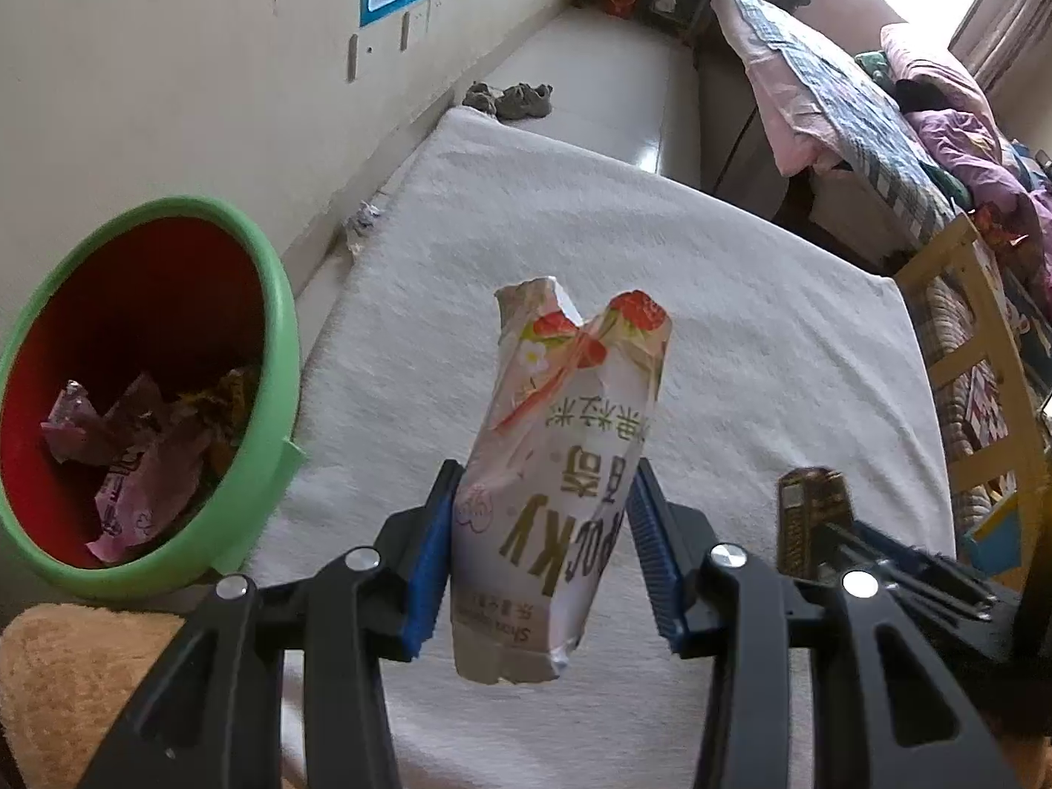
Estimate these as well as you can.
- width of the white Pocky wrapper: 3.8 cm.
- depth to the white Pocky wrapper: 9.1 cm.
